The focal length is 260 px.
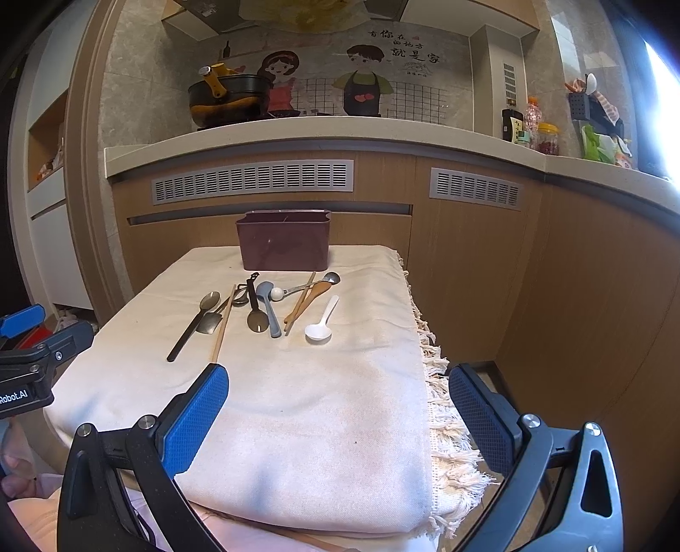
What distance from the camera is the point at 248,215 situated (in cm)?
51.3

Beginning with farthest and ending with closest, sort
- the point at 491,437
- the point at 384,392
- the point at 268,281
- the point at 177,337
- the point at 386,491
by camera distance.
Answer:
the point at 268,281, the point at 177,337, the point at 384,392, the point at 386,491, the point at 491,437

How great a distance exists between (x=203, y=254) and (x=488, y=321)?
874mm

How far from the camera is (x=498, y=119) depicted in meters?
0.75

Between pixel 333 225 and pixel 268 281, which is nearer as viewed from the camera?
pixel 268 281

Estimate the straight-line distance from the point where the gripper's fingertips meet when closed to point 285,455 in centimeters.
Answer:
12.9

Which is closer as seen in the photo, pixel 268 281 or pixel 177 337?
pixel 177 337

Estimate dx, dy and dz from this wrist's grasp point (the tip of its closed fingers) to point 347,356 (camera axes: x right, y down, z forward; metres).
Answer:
(0.011, 0.044, 0.171)

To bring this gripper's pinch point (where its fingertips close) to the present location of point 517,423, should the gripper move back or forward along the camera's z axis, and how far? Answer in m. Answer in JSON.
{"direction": "back", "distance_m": 0.067}

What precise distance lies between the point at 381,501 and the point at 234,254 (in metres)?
0.59

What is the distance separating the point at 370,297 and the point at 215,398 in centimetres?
34.2

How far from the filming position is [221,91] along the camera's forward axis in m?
0.55

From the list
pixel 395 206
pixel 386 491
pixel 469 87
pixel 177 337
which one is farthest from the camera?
pixel 469 87

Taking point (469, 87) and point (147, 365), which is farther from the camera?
point (469, 87)

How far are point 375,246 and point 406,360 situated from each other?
38.1 cm

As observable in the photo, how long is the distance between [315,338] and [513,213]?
0.64 m

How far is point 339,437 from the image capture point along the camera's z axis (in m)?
0.20

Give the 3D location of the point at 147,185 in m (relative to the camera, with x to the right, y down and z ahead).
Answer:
(-0.554, -0.296, 0.569)

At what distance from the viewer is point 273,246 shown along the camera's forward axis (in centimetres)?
48.7

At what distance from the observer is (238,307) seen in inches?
15.48

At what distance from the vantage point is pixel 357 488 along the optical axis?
6.27 inches

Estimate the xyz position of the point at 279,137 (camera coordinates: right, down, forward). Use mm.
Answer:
(-132, -340, 513)

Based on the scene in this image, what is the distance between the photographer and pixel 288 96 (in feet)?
2.98

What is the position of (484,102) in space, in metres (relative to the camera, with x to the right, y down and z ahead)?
(0.632, -0.802, 0.785)

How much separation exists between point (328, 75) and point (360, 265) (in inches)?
37.14

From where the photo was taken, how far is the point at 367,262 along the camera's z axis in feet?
1.77

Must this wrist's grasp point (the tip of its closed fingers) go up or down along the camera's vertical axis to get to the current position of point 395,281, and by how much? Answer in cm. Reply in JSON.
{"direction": "up", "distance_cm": 4.7}
